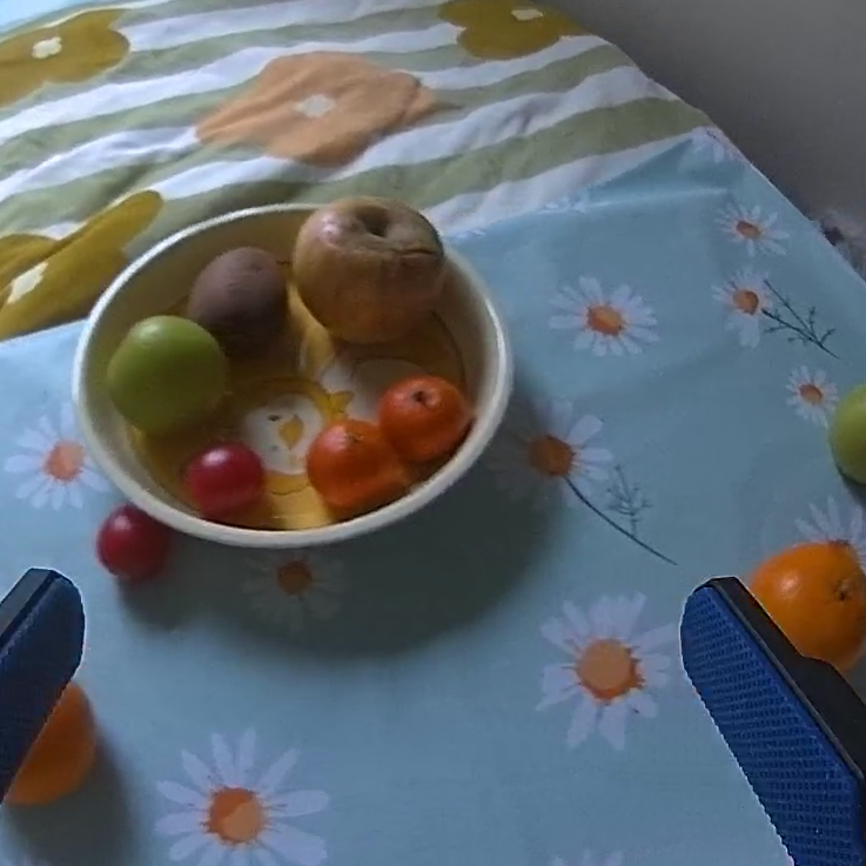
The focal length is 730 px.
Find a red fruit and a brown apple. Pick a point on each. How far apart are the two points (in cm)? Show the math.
Red fruit: pixel (225, 477), depth ≈ 28.3 cm
Brown apple: pixel (369, 272), depth ≈ 31.2 cm
Difference across the image ≈ 10.3 cm
Depth difference = 31.2 − 28.3 = 2.9 cm
Total distance = √(difference across the image² + depth difference²) = √(10.3² + 2.9²) = 10.7 cm
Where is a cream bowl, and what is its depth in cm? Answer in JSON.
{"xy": [487, 371], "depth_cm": 33.0}
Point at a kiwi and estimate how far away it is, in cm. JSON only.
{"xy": [240, 301], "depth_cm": 33.3}
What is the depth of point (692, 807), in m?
0.223
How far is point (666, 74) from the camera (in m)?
1.061
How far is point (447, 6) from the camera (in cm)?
107.3
